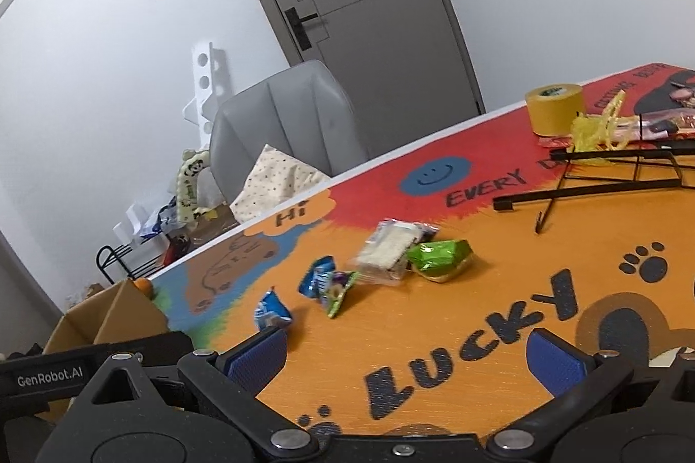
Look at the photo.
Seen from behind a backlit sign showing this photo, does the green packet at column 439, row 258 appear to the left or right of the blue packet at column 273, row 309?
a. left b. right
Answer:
a. left
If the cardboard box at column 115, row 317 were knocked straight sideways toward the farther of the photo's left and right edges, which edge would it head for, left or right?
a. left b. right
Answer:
b. right
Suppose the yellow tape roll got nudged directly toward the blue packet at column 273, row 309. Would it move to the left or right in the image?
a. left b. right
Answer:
a. left
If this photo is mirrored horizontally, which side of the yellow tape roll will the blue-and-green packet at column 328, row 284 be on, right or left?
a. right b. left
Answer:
a. right
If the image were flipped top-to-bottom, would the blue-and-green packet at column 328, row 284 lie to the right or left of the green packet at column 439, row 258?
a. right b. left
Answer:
b. left
